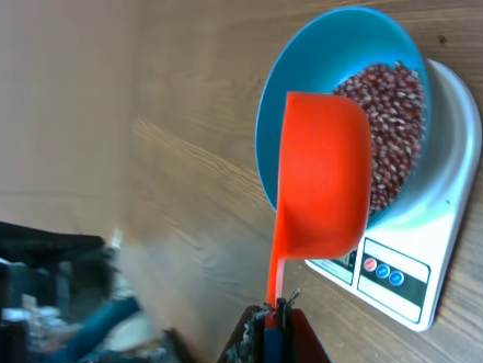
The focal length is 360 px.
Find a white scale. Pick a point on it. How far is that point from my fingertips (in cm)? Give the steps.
Where the fingertips would meet: at (283, 326), depth ≈ 9.5 cm
White scale: at (390, 272), depth ≈ 31.0 cm
Forward = object depth − fingertip depth = 31.0 − 9.5 = 21.5 cm
Right of the fingertips ≈ 9.3 cm
Down from the fingertips ≈ 3.2 cm
Straight-line distance = √(forward² + right² + down²) = √(21.5² + 9.3² + 3.2²) = 23.6 cm
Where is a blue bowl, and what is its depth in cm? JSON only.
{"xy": [354, 37], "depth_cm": 27.4}
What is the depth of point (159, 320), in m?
0.757
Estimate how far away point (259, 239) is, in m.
0.490
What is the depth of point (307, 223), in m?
0.103
